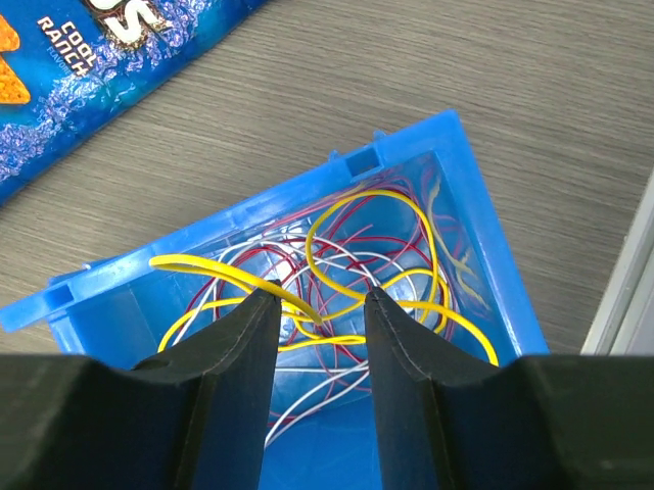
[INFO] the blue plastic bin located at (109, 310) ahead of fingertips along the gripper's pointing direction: 48 mm
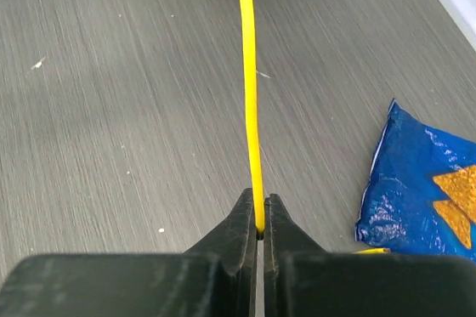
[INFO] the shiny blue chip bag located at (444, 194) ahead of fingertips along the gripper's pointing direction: 135 mm
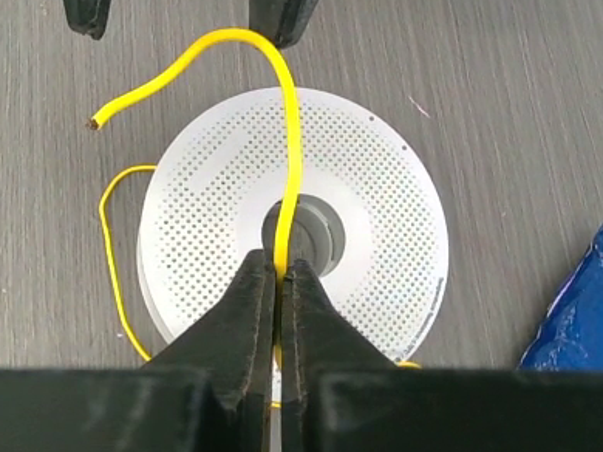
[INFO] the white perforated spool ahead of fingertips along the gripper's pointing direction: 162 mm
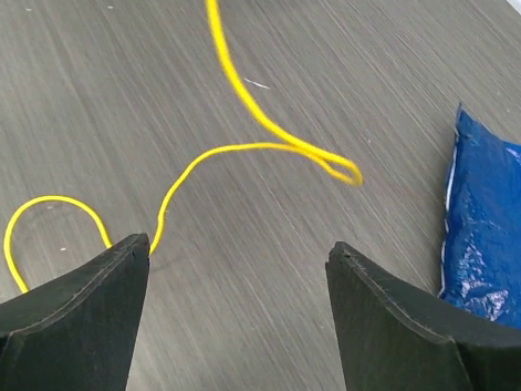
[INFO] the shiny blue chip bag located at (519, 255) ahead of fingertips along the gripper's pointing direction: 86 mm
